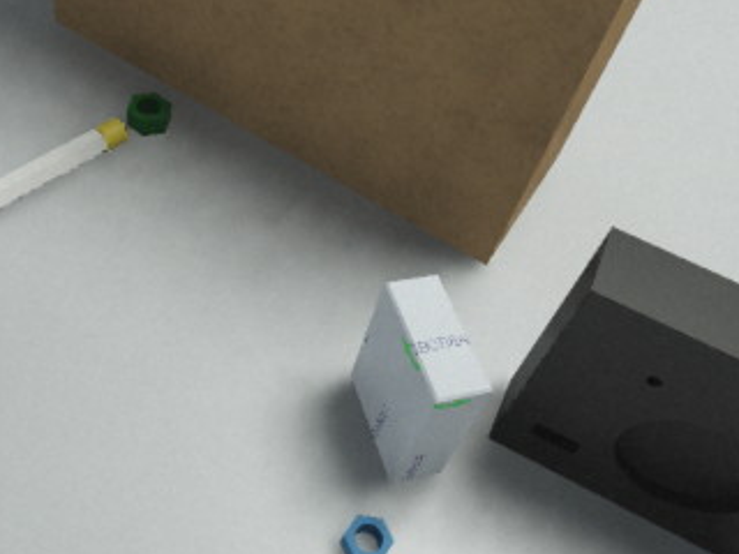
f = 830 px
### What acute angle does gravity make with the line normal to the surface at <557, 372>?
90 deg

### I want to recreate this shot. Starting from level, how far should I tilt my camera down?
50 deg

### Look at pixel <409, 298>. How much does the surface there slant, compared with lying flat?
1 deg

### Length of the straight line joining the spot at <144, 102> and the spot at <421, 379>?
17.9 centimeters

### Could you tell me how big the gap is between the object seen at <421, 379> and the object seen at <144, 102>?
13.0 centimeters

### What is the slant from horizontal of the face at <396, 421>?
90 deg

